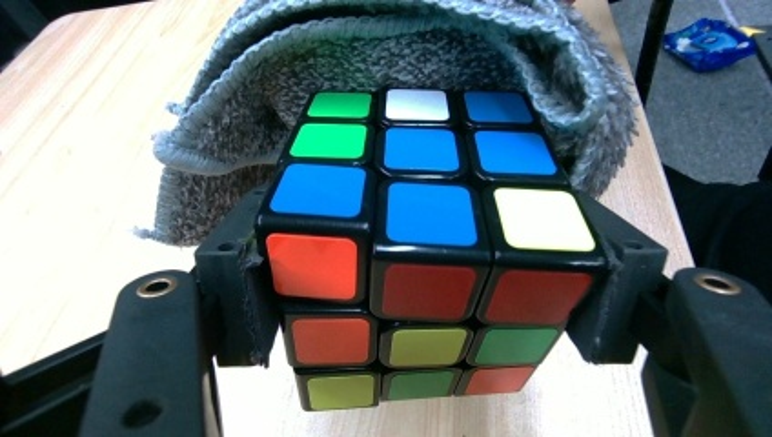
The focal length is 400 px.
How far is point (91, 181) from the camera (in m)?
0.293
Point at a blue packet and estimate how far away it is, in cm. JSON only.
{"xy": [711, 42], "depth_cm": 112.9}
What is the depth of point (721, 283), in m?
0.068
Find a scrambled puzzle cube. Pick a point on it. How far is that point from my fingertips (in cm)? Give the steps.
Where the fingertips would meet: pixel (421, 225), depth ≈ 11.2 cm
Scrambled puzzle cube: pixel (419, 237), depth ≈ 7.2 cm
Ahead = object depth − fingertip depth = 7.2 − 11.2 = -4.0 cm
Right of the fingertips ≈ -0.4 cm
Down from the fingertips ≈ 0.1 cm
Distance = √(ahead² + right² + down²) = √((-4.0)² + (-0.4)² + 0.1²) = 4.0 cm
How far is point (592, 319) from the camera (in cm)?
7.9
